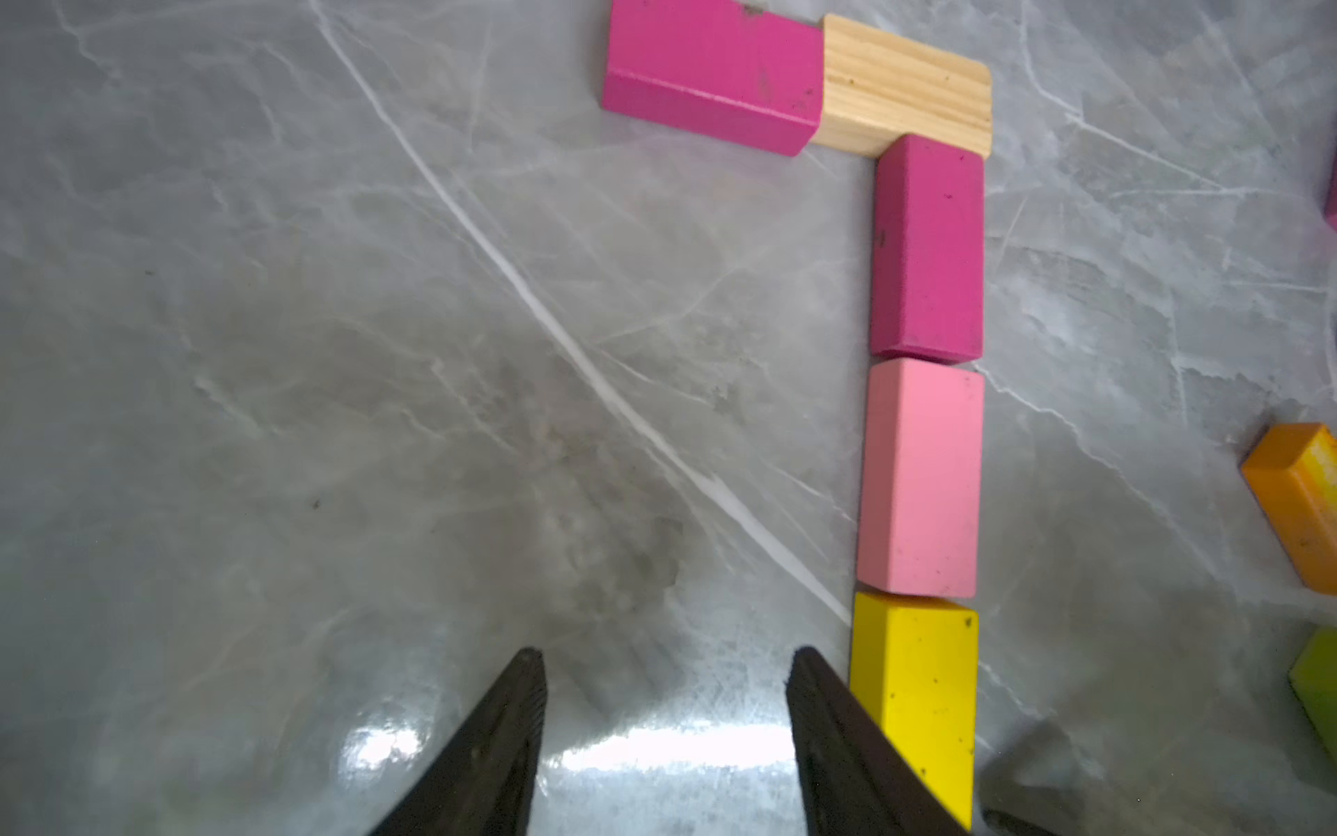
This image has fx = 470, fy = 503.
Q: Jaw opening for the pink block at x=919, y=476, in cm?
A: around 3.3cm
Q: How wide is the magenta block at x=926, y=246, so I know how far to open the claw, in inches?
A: around 1.3in
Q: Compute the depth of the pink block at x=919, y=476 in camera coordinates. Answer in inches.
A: around 5.1in
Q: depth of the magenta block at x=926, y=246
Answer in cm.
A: around 13.6cm
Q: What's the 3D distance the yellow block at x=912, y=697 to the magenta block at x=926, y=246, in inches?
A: around 4.6in
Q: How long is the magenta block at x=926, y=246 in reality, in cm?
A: around 6.1cm
